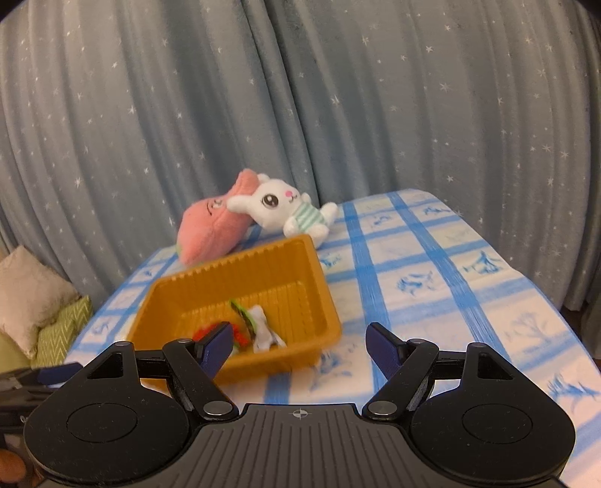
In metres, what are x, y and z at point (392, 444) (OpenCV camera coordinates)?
(0.018, 0.036, 0.044)

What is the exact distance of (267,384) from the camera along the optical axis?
28.7cm

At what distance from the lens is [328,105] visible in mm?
600

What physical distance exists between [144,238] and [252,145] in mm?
506

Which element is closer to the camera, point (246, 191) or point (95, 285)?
point (246, 191)

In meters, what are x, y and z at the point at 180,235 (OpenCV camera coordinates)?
(-0.248, -0.051, 0.547)

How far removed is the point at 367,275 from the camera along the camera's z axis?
0.41 metres

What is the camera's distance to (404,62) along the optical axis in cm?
55.9

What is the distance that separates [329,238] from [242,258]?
0.20 metres

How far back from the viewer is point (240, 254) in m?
0.42

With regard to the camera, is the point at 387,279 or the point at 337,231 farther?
the point at 337,231

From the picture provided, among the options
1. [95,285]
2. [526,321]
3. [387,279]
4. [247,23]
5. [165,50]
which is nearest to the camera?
[526,321]

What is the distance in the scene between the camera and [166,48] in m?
0.54

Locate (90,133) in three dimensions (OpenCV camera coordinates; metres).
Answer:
(-0.678, -0.410, 0.650)

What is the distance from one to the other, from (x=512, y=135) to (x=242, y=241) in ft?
2.92

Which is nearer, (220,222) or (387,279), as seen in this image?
(387,279)

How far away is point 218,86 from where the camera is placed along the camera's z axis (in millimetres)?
655

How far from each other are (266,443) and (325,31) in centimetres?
75.8

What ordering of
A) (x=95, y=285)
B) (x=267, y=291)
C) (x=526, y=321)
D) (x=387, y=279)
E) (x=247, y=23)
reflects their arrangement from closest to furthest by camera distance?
1. (x=526, y=321)
2. (x=387, y=279)
3. (x=267, y=291)
4. (x=247, y=23)
5. (x=95, y=285)

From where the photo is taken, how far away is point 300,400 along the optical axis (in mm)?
259

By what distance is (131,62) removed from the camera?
0.56m

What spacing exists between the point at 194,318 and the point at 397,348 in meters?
0.39

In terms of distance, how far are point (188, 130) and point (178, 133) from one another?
3.1 cm
